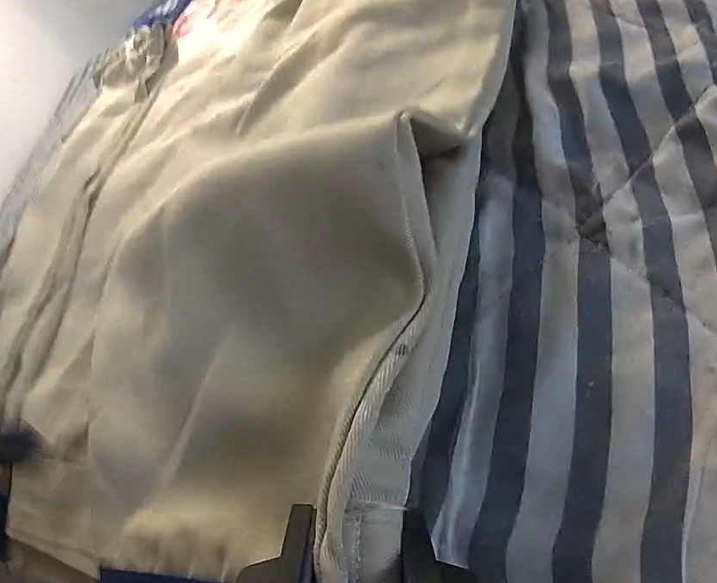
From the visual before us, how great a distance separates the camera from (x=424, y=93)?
0.674 ft

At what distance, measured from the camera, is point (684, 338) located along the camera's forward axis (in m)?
0.126

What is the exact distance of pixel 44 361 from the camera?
314 mm

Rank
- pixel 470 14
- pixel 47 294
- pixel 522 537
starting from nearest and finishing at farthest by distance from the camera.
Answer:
pixel 522 537 < pixel 470 14 < pixel 47 294

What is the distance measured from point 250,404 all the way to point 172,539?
0.184 ft

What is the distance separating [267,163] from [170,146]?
22.2 cm

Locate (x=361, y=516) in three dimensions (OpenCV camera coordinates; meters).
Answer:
(0.001, 0.049, 0.108)

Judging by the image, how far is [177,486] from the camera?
6.84 inches

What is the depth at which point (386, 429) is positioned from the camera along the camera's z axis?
0.122 m

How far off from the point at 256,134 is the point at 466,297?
171mm

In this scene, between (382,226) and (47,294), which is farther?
(47,294)

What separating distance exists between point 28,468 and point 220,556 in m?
0.187

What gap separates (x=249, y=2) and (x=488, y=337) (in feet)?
1.511

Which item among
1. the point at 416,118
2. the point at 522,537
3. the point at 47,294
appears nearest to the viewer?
the point at 522,537

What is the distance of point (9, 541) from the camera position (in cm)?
24.1

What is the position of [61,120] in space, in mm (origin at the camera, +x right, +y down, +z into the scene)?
(-449, -279, 695)

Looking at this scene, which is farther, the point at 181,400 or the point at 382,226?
the point at 181,400

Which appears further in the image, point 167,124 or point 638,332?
point 167,124

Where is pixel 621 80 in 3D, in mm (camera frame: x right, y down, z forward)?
(104, -88, 182)

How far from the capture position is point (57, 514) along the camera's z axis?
22.6 centimetres

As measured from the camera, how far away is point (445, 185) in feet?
0.541

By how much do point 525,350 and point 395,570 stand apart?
79 millimetres

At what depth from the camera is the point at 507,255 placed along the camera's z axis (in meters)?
0.171
